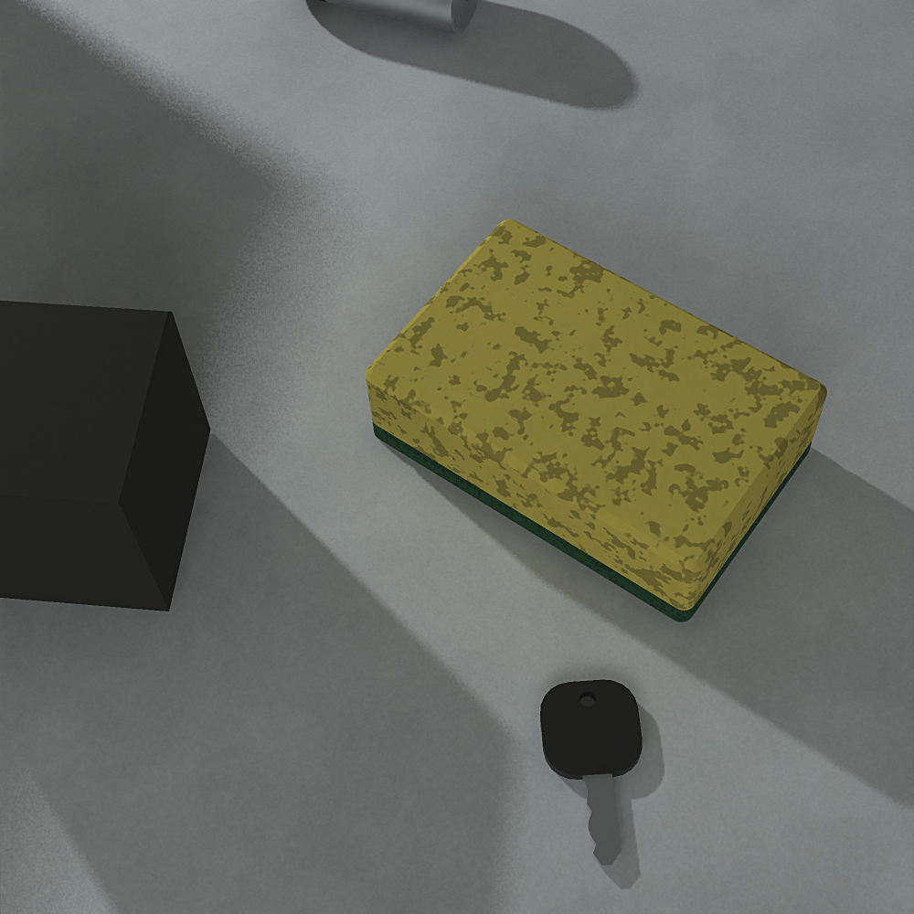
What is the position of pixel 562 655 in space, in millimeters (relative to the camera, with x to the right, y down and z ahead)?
(27, 51, 378)

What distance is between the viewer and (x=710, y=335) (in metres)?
0.391

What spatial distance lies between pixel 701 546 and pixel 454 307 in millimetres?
95

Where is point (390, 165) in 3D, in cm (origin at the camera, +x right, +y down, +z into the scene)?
(-2.1, -9.2, 46.7)

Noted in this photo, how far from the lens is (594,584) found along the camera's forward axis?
38.8 cm

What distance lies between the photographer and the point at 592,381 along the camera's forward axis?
384mm

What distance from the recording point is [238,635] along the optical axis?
38.4 centimetres

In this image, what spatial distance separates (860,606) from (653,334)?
0.088 metres

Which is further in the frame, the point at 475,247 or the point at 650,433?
the point at 475,247

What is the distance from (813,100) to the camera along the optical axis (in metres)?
0.475

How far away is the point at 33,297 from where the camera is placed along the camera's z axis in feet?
1.459

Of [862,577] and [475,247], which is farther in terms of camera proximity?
[475,247]

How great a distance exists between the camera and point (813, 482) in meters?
0.402

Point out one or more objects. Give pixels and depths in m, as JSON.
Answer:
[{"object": "sponge", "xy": [595, 415], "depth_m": 0.379}]

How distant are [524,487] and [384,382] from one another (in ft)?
0.151

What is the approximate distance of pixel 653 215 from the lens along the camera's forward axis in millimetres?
453

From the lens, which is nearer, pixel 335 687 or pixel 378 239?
pixel 335 687

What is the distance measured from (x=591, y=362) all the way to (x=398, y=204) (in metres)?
0.104
